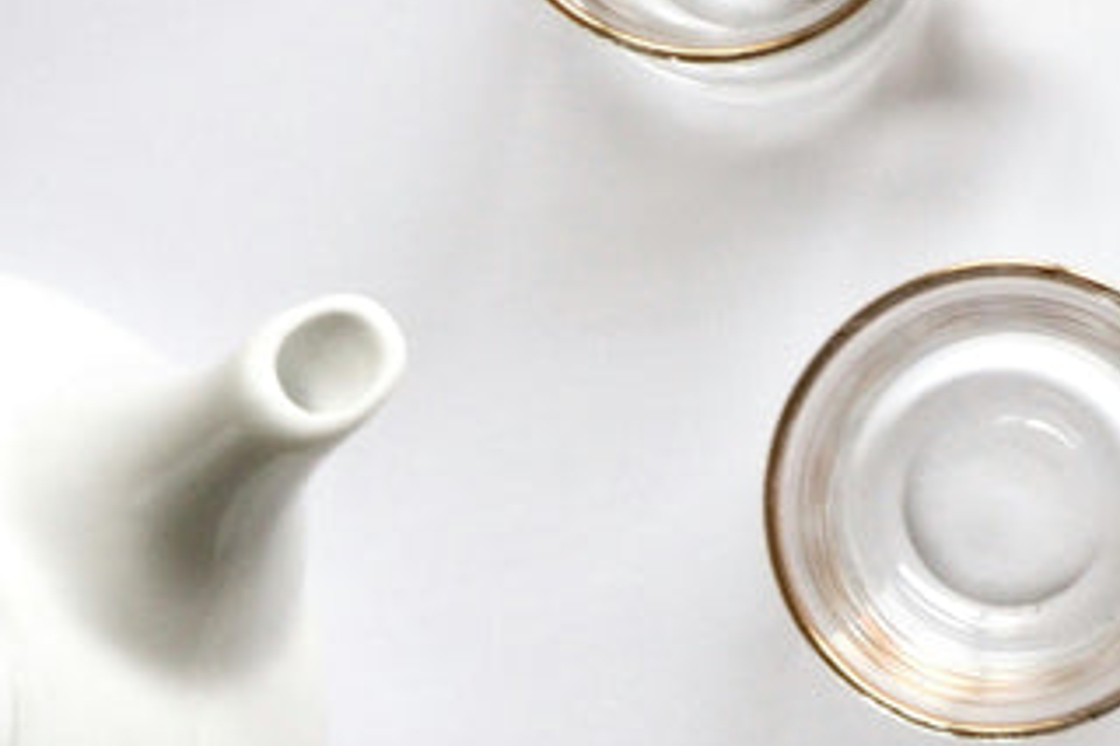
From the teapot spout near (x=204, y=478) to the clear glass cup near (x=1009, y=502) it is 0.121 metres.
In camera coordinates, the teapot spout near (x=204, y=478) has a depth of 0.428 metres.
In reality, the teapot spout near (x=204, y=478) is 0.027 metres wide.
